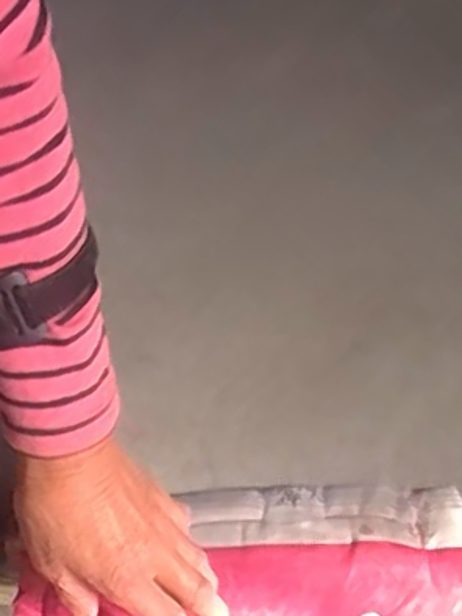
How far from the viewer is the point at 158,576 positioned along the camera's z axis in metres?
0.483

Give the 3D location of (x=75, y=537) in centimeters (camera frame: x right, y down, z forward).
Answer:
(-8.1, 11.9, 45.0)

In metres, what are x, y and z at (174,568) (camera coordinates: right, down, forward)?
(-0.032, 0.147, 0.491)

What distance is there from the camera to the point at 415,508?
586mm

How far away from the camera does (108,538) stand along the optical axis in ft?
1.513

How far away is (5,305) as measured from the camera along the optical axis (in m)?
0.403

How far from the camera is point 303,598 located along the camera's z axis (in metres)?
0.555

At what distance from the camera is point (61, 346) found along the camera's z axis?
41.5 centimetres

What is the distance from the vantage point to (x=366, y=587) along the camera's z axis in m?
0.556

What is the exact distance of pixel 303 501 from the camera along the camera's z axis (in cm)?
59.2

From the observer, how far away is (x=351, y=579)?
0.560 meters
